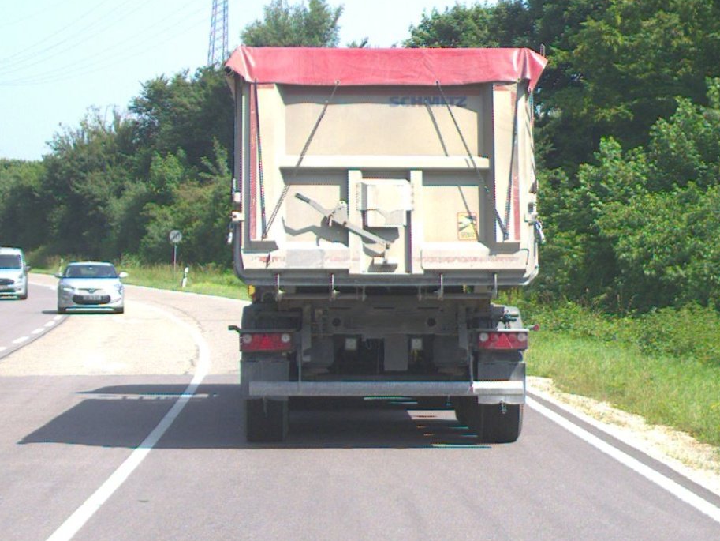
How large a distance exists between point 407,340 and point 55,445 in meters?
3.11

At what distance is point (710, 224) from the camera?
5240cm

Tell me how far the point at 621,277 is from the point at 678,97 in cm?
1192

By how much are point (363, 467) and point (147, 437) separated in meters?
4.16

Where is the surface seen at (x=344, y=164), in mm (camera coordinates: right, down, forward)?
(-131, -855, 22039)

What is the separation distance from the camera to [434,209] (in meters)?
21.9

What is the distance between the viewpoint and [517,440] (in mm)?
22863

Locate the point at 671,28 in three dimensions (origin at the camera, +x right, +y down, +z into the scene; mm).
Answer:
(7587, -5839, 65673)

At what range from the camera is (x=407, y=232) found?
21.9 meters

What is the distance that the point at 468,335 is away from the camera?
74.2 feet

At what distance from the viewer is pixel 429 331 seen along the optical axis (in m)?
22.6

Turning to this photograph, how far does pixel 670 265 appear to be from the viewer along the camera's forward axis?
5183cm

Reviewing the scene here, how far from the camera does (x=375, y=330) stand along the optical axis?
22.4m

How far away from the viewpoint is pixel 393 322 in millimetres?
22576

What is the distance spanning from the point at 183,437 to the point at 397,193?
3.62 m

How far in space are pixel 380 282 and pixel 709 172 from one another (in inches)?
1514

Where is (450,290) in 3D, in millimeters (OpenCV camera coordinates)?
(734, 159, 21937)

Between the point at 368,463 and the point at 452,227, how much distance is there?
86.2 inches
